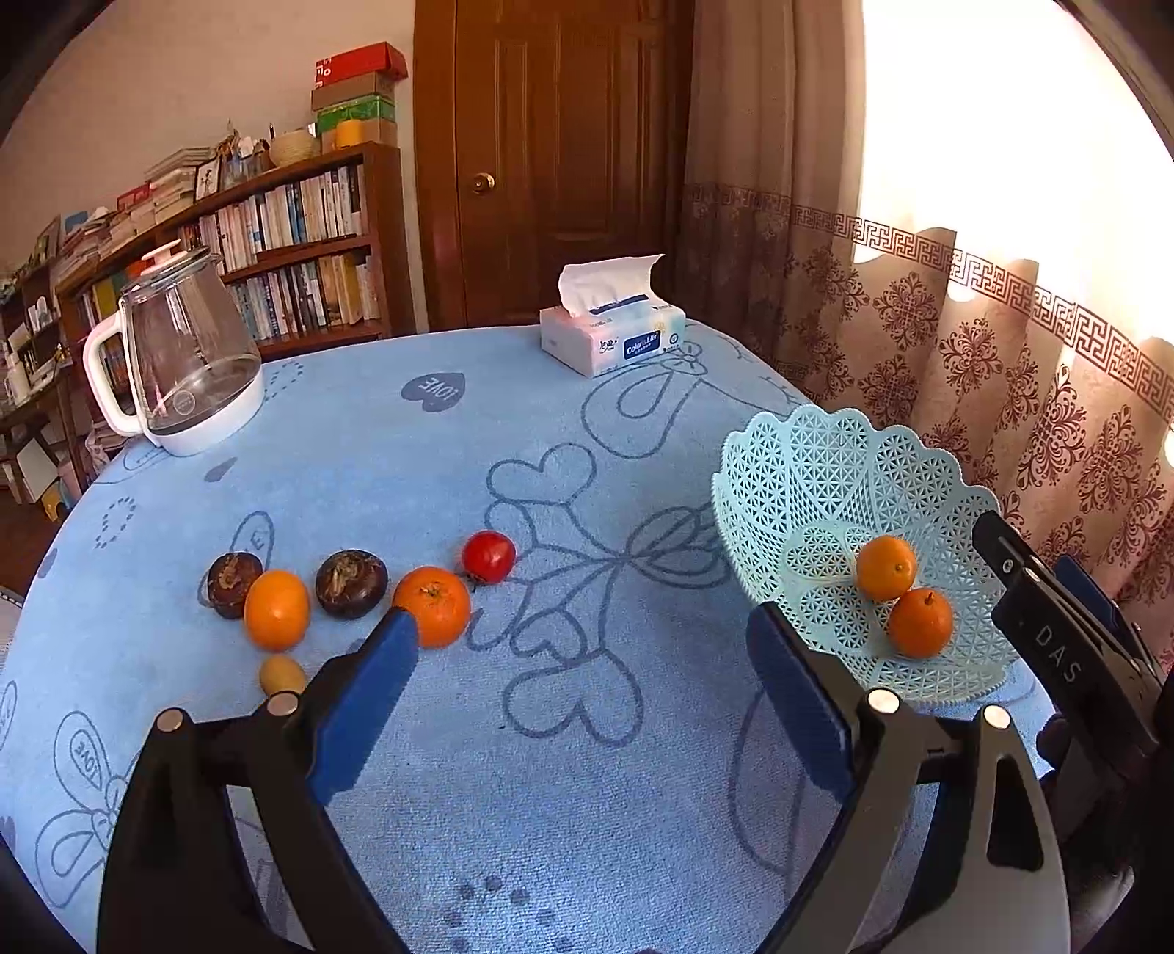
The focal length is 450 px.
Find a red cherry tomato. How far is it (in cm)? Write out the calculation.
Location: (486, 558)
Opposite edges: (466, 542), (510, 571)
Span in pixels = √((510 - 466)² + (571 - 542)²) = 53 px
Physical span ≈ 2.7 cm
Distance from the camera = focal length × physical span / span in pixels = 450 × 2.7 / 53 = 22.9 cm
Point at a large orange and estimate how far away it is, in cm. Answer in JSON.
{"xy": [434, 594], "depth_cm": 19.5}
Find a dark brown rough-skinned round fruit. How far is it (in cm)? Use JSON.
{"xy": [352, 577], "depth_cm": 21.0}
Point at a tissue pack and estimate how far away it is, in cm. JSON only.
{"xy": [609, 323], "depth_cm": 40.3}
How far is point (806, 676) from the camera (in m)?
0.08
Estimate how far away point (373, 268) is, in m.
1.02
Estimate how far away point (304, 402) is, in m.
0.38
